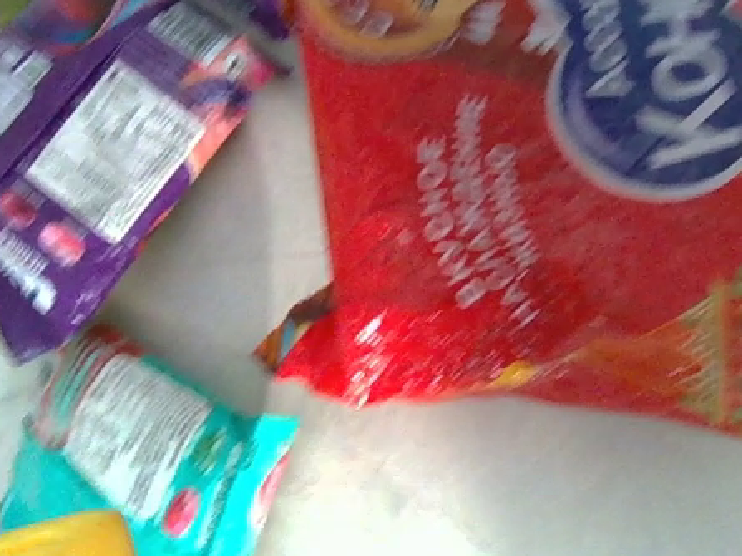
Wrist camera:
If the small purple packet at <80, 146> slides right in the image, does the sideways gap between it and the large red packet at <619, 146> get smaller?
Yes
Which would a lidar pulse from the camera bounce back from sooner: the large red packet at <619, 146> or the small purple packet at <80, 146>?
The large red packet
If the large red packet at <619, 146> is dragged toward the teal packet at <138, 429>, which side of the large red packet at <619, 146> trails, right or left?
Right
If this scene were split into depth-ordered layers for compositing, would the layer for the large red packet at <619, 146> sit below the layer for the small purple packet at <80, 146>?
No
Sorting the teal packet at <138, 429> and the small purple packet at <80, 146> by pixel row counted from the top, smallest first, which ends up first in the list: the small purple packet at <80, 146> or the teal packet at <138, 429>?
The small purple packet
